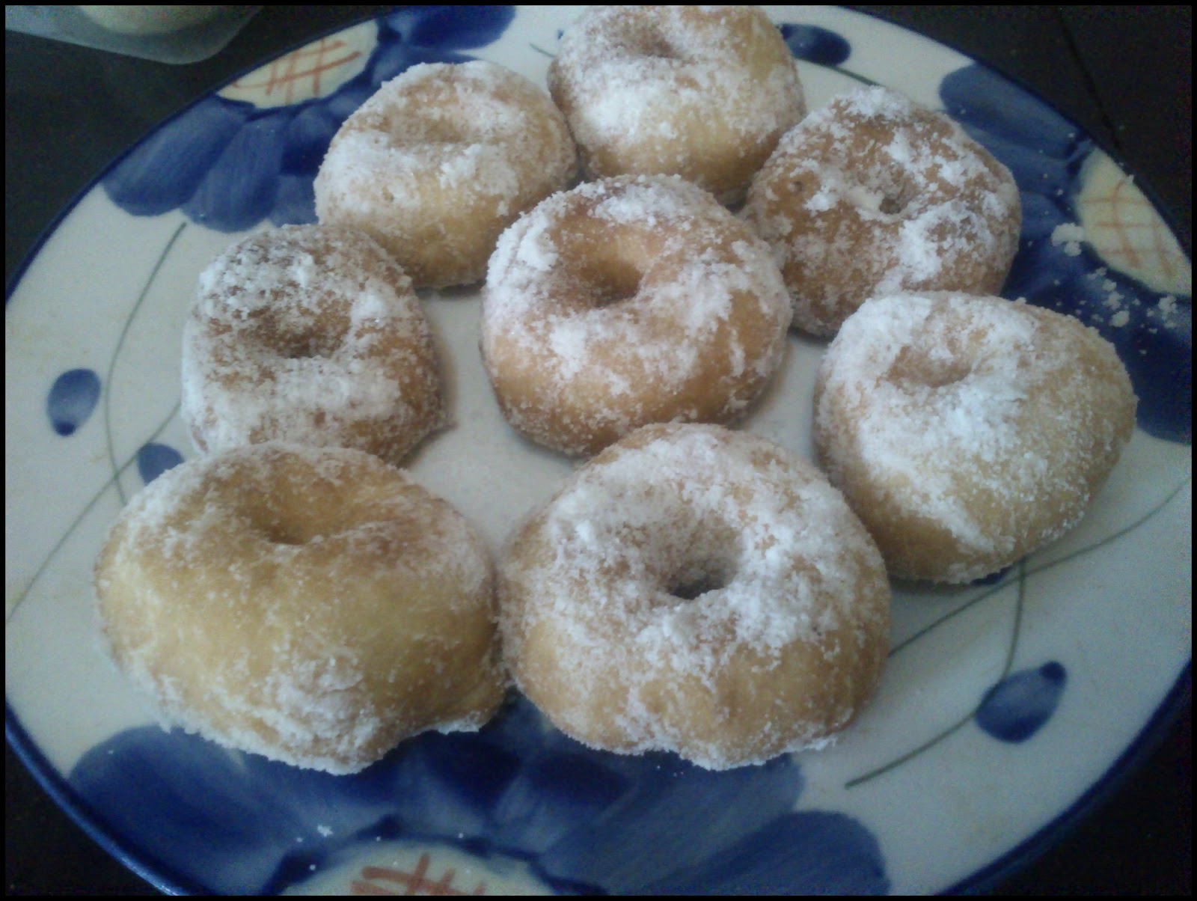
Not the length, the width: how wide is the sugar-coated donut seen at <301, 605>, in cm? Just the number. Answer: 7
